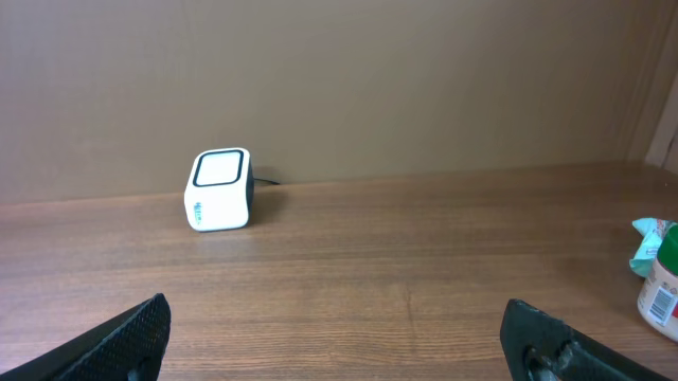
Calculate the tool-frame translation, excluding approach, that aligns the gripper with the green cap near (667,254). It's 10.9 inches to the right and 3.8 inches down.
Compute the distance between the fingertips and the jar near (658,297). About 13.6 inches from the jar near (658,297).
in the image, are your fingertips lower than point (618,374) No.
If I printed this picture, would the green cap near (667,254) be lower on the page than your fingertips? No.
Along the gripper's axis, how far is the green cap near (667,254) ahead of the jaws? About 6.6 inches, forward only.
